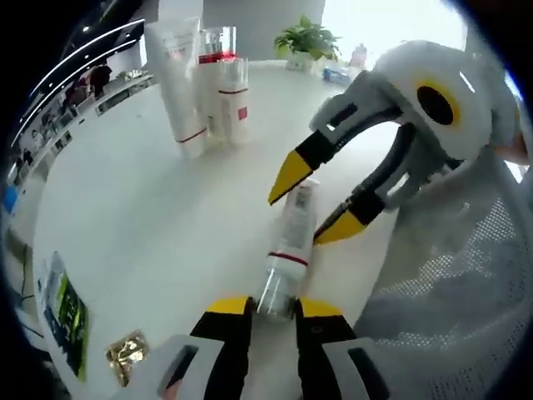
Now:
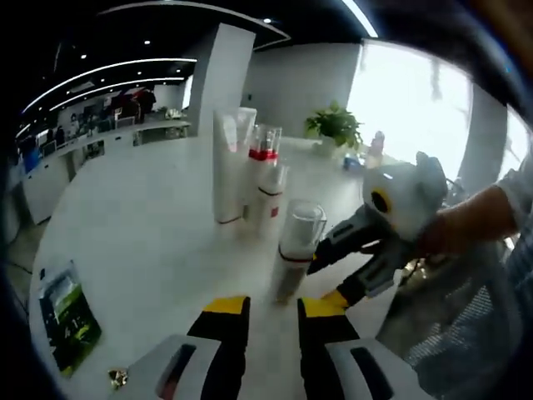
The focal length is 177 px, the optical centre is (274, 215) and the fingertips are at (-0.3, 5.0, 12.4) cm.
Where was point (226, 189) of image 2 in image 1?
[180, 101]
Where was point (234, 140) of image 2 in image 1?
[177, 48]
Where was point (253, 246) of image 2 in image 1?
[225, 156]
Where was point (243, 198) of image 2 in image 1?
[205, 110]
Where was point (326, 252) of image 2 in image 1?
[316, 148]
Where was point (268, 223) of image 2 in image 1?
[238, 127]
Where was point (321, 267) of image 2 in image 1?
[312, 171]
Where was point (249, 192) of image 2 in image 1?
[211, 101]
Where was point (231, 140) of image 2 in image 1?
[173, 48]
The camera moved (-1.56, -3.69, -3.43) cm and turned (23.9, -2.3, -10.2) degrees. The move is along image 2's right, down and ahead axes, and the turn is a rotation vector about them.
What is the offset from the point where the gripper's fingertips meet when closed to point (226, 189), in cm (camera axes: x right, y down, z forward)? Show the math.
Same point in image 1: (180, 101)
Lens distortion: too large to triangulate
Depth ≈ 21.4 cm
Right of the camera ≈ -6.0 cm
Down from the camera ≈ -3.3 cm
From the fingertips = (right, down, depth) − fingertips = (-6.0, -3.3, 21.4) − (-0.3, 5.0, 12.4) = (-5.7, -8.3, 9.0) cm
Between the fingers? no
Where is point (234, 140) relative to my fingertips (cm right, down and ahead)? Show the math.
Same point in image 1: (177, 48)
Lens distortion: too large to triangulate
Depth ≈ 18.7 cm
Right of the camera ≈ -4.6 cm
Down from the camera ≈ -8.7 cm
From the fingertips = (right, down, depth) − fingertips = (-4.6, -8.7, 18.7) − (-0.3, 5.0, 12.4) = (-4.3, -13.7, 6.3) cm
Between the fingers? no
